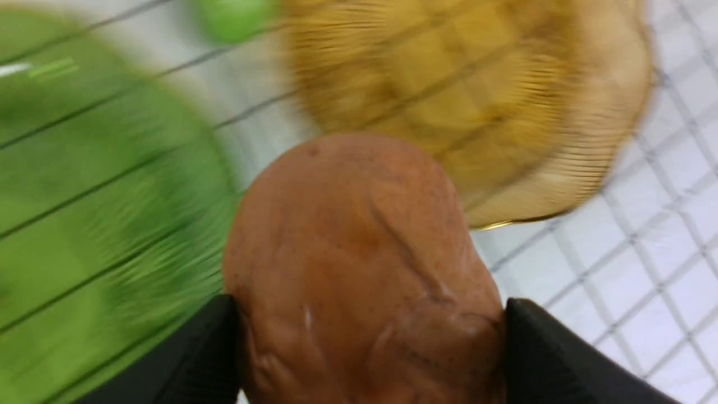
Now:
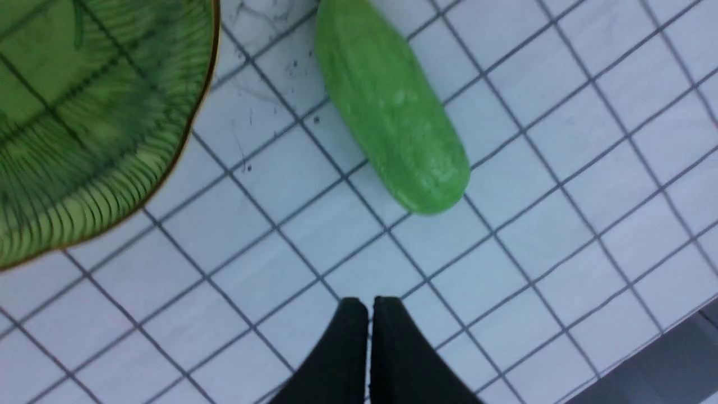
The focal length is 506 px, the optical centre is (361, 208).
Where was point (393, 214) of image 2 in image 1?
out of view
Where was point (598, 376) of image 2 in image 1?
out of view
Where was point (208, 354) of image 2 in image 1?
out of view
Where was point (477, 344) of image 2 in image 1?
out of view
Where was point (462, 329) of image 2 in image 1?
out of view
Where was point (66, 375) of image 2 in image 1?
out of view
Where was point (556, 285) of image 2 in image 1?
out of view
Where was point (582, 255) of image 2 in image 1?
out of view
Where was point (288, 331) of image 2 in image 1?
out of view
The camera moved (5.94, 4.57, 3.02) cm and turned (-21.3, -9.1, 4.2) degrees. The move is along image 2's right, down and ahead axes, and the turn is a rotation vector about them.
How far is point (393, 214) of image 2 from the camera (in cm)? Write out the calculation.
Same point in image 1: out of view, so can't triangulate
Estimated depth ≈ 28.5 cm
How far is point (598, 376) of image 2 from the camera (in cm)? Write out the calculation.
Same point in image 1: out of view, so can't triangulate
Estimated depth ≈ 32.0 cm
